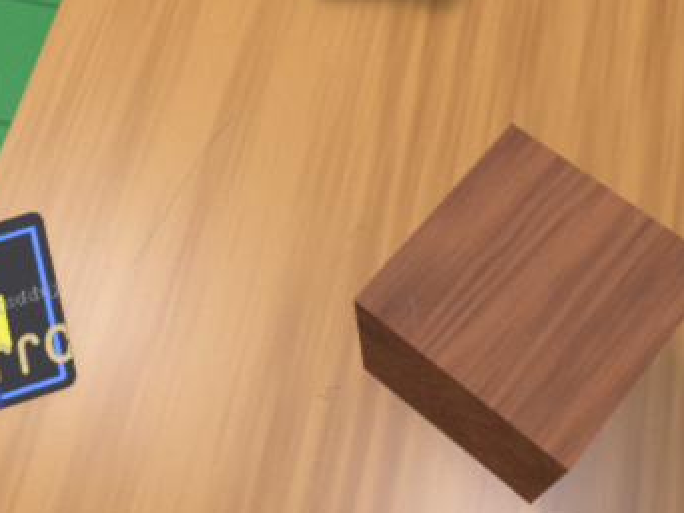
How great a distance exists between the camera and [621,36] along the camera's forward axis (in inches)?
10.44

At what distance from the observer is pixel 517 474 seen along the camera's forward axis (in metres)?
0.199

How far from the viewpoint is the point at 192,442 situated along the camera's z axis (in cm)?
22.6

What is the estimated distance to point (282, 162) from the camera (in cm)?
25.6

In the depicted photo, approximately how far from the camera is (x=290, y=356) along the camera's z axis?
0.766 feet

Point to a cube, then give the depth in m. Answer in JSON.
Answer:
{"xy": [527, 310], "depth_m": 0.178}

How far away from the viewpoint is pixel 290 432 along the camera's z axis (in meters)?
0.226

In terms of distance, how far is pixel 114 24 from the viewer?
278 mm
